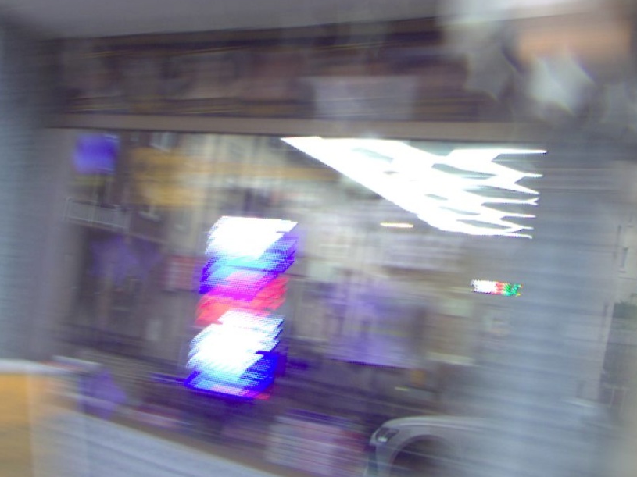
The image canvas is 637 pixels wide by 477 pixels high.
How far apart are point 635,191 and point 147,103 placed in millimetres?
3106

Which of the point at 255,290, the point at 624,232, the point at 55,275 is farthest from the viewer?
the point at 55,275

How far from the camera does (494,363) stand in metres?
3.77

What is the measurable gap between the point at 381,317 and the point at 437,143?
1254 millimetres

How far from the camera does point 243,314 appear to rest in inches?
181

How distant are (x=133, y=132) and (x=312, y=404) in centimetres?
223

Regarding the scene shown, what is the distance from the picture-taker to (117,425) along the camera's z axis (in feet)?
16.0

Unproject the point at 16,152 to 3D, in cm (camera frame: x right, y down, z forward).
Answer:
(-218, -60, 556)

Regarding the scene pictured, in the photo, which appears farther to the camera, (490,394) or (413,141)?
(413,141)

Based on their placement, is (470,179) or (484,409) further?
(470,179)

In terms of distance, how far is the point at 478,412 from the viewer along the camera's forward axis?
3.76 m

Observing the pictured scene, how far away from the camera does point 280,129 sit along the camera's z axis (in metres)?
4.64

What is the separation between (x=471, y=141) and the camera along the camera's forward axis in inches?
159

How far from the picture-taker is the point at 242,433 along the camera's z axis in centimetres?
454

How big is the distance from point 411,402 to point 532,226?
1.62m

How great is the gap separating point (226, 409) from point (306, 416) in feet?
1.61

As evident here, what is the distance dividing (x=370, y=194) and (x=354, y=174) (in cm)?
98

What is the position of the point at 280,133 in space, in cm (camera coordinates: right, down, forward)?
(-23, -58, 456)

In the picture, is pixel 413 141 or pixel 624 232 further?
pixel 413 141

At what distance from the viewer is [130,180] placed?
7339 millimetres

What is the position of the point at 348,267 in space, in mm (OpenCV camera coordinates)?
(368, 362, 9882)

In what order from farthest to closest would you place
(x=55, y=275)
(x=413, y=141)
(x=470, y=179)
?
(x=470, y=179)
(x=55, y=275)
(x=413, y=141)

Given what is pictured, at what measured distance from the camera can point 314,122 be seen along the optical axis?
446 cm
